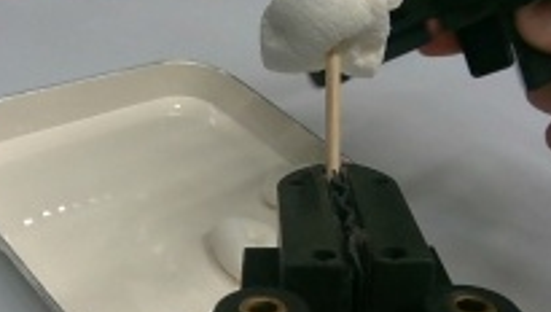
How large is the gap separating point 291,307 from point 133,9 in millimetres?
354

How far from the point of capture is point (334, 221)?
3.57 inches

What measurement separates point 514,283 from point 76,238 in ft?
0.631

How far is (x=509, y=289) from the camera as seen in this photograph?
259mm

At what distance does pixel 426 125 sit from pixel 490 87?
0.097 metres

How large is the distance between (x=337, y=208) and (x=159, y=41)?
0.293 m

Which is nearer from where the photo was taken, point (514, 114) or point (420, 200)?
point (420, 200)

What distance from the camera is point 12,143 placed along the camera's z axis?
0.839ft

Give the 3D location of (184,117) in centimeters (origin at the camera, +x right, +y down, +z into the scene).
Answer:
(-4.7, -2.0, 30.4)

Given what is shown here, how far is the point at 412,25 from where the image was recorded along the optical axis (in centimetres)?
18.6

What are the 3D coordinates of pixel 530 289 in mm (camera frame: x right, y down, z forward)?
(117, 61, 262)

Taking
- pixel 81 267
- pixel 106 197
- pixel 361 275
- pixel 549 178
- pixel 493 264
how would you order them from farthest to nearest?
pixel 549 178 > pixel 493 264 > pixel 106 197 > pixel 81 267 > pixel 361 275

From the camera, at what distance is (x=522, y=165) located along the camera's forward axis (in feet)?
1.154

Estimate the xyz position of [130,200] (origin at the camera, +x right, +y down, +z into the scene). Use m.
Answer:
(-0.061, 0.019, 0.245)

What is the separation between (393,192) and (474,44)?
155 mm

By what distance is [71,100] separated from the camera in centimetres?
27.4

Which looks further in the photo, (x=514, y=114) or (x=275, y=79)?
(x=514, y=114)

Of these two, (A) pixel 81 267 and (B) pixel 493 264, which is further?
(B) pixel 493 264

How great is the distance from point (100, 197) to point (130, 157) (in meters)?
0.031

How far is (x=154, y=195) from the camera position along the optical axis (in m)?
0.251

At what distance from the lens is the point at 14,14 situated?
352mm

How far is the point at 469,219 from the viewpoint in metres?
0.295

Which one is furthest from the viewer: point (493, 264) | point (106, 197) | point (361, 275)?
point (493, 264)
